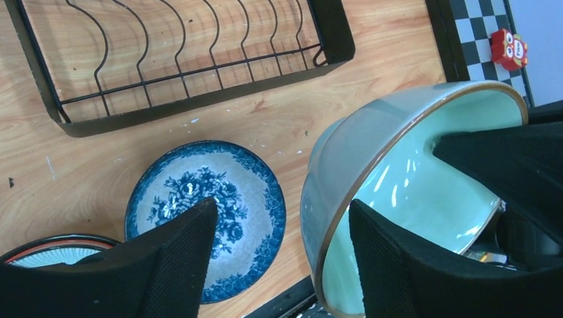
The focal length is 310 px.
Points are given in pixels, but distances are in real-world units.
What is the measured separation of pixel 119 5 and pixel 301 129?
226 mm

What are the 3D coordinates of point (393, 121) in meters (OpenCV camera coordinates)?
(0.037, -0.012, 0.103)

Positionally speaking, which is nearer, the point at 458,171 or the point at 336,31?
the point at 458,171

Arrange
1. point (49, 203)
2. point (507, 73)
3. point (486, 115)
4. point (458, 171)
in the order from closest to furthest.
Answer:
point (486, 115), point (458, 171), point (49, 203), point (507, 73)

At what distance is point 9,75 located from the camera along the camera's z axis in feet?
0.858

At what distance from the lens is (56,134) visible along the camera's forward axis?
0.271 metres

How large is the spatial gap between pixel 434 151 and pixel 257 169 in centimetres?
13.4

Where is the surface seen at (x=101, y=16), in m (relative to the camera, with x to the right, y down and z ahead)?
(-0.170, -0.135, 0.295)

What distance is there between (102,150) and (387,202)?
0.828 feet

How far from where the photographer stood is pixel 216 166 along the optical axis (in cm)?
26.1

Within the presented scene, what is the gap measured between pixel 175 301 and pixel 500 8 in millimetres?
656

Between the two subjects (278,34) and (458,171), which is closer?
(458,171)

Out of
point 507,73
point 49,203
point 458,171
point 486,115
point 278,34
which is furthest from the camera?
point 507,73

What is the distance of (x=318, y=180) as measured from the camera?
12.1 cm

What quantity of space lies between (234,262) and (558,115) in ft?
0.745

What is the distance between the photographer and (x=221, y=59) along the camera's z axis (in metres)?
0.343

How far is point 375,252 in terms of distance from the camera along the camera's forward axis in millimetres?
105

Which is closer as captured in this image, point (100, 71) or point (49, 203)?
point (49, 203)

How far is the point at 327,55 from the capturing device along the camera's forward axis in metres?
0.374

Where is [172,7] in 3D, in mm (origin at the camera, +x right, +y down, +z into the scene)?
(-113, -156, 323)

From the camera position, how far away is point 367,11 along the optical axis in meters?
0.442

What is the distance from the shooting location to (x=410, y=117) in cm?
10.0
